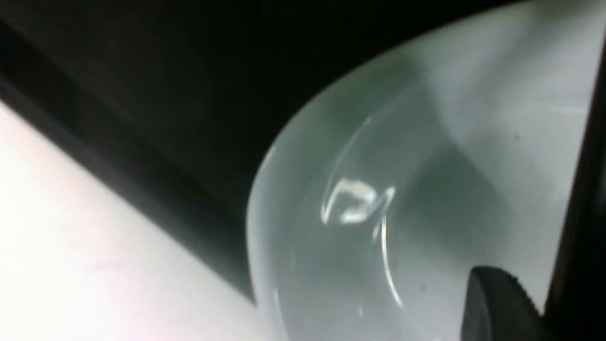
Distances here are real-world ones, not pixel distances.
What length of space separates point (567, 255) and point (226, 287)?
108 millimetres

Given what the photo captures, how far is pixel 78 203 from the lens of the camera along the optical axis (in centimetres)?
16.6

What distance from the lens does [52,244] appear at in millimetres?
174

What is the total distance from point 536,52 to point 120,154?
0.361 ft

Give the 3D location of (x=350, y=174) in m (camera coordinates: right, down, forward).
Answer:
(0.012, 0.001, 0.136)

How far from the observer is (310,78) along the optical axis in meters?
0.136

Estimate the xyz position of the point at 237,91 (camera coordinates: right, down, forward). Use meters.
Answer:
(-0.017, -0.020, 0.141)

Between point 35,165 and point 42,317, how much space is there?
5.6 centimetres

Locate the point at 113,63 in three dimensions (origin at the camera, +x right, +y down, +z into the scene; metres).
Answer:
(-0.049, -0.028, 0.144)

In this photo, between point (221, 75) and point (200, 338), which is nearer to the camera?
point (221, 75)

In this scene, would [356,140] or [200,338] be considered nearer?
[356,140]

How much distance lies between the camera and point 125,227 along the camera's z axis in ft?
0.545

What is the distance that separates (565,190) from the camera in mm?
132

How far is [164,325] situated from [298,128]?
0.085 m

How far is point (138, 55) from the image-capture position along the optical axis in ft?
0.465

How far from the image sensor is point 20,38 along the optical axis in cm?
14.6

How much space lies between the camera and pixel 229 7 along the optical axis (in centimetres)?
13.3

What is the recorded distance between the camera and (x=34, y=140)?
0.159 metres

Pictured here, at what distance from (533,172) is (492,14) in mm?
40

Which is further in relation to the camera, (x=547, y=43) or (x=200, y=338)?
(x=200, y=338)
